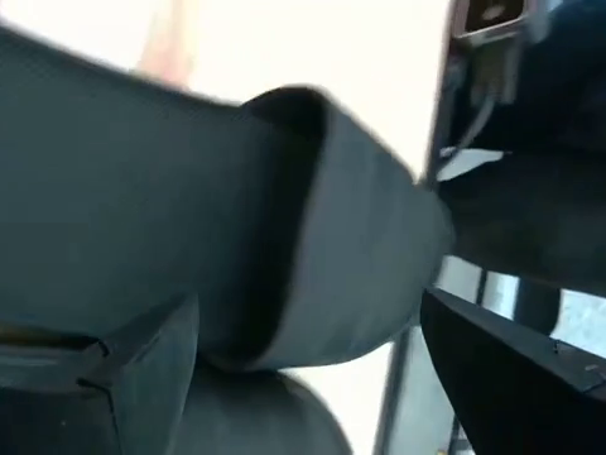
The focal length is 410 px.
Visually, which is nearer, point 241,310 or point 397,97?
point 241,310

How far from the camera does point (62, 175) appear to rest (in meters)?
0.11

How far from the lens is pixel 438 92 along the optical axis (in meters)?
0.27

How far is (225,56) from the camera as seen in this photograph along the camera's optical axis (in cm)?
17.7

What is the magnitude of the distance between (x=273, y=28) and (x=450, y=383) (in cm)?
17.1

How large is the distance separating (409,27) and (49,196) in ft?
0.78

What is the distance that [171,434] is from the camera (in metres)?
0.08

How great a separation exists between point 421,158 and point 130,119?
0.19m

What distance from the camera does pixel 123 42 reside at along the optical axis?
0.15 meters

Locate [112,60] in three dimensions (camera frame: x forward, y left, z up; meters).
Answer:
(0.145, 0.070, 0.062)

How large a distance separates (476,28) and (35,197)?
26.1 cm

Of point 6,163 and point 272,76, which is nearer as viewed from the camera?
point 6,163

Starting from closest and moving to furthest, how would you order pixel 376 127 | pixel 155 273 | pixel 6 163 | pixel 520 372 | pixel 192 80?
pixel 520 372, pixel 6 163, pixel 155 273, pixel 192 80, pixel 376 127

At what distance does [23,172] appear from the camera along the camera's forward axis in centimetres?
10.5

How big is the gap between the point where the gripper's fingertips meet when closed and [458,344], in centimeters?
3.7

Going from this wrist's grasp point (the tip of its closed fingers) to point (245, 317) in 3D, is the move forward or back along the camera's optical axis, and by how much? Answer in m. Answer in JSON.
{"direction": "forward", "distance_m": 0.040}

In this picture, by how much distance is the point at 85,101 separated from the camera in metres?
0.11

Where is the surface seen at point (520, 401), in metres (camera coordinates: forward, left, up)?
(0.073, -0.038, -0.030)

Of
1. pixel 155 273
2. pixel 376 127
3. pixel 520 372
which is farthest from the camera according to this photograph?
pixel 376 127

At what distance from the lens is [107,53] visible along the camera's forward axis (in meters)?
0.14

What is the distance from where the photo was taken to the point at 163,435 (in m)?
0.08

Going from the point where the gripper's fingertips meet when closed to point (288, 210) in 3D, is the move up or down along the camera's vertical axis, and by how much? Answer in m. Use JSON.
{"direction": "up", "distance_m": 0.026}

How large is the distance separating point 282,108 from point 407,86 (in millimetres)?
135

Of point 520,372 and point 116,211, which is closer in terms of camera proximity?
point 520,372

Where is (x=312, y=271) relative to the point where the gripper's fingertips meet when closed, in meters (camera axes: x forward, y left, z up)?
(0.029, -0.001, 0.005)

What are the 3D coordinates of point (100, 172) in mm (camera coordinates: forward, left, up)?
(118, 61, 16)
